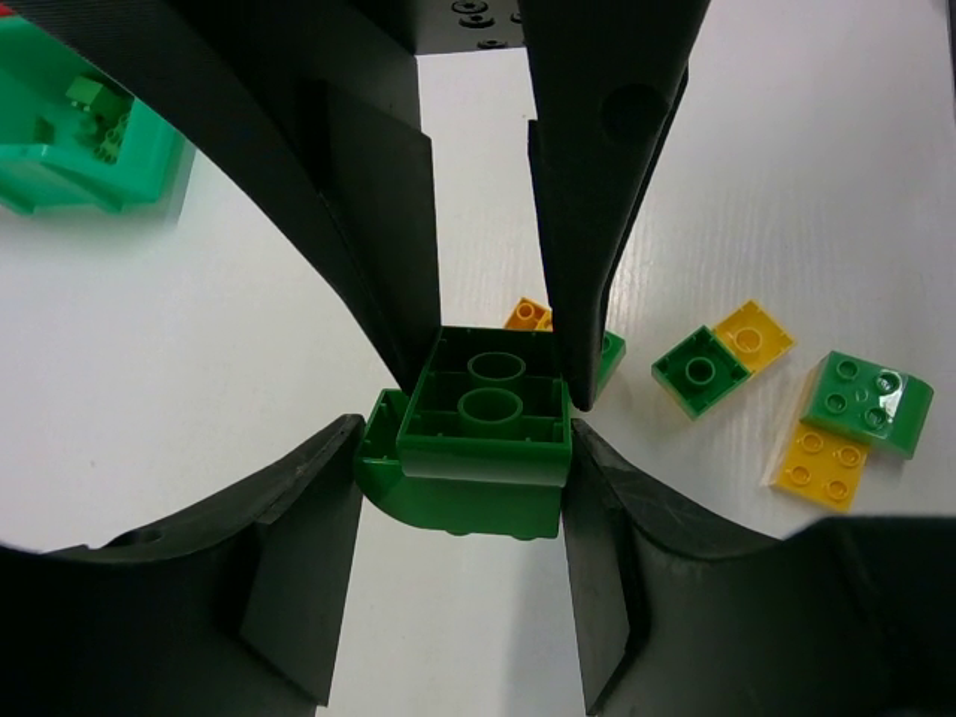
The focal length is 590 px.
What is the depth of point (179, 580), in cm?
6.1
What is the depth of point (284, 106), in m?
0.081
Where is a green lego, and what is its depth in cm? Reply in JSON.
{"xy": [874, 404], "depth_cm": 25.1}
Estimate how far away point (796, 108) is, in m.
0.329
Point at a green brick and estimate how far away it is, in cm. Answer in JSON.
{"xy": [486, 417], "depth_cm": 12.1}
